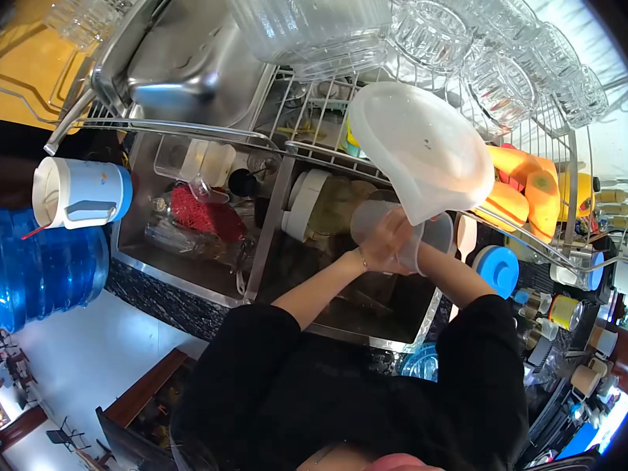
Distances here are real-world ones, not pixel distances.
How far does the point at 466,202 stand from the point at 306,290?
30.4 centimetres

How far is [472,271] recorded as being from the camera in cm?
31.9

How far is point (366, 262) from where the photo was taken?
429 mm

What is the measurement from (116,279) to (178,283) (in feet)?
0.73

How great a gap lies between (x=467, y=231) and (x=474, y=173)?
37.7 centimetres

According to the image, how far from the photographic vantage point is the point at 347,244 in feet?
2.38

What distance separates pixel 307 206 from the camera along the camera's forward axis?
53.9 centimetres

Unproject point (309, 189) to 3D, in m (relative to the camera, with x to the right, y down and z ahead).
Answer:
(-0.009, -0.106, 0.546)

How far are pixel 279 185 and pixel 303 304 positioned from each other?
23.9cm

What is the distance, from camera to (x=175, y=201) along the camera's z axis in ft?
1.86

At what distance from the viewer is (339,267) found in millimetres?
430

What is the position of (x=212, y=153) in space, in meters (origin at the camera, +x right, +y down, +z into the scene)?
(-0.283, -0.233, 0.609)

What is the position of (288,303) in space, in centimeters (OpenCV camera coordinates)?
(-4.2, 11.3, 38.8)

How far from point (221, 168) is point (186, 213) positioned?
0.16m

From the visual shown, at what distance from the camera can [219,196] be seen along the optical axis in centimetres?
56.4

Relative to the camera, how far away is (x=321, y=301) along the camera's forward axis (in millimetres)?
404

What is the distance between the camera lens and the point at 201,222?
589 millimetres

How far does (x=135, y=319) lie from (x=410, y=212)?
211.8 centimetres
